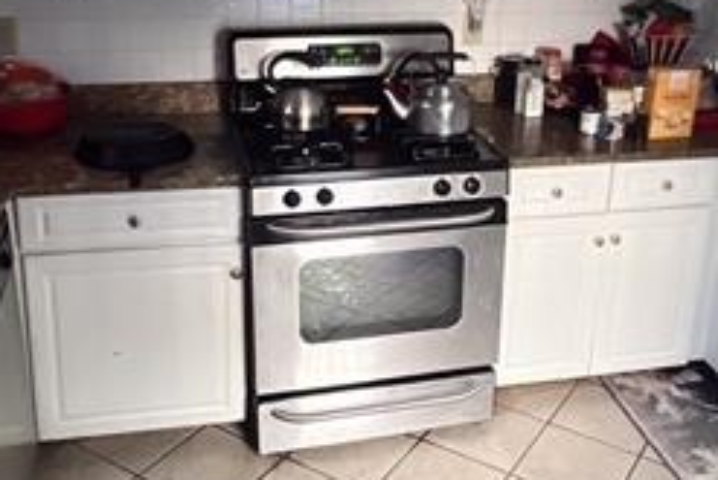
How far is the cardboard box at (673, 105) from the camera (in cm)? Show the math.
Edge pixels: (672, 67), (672, 144)
True size ≈ 24.2 cm
Size in the image = 144 − 67 = 77 px
Focal length ≈ 900 px
Distance from the camera = focal length × true size / size in the image = 900 × 24.2 / 77 = 282.9 cm
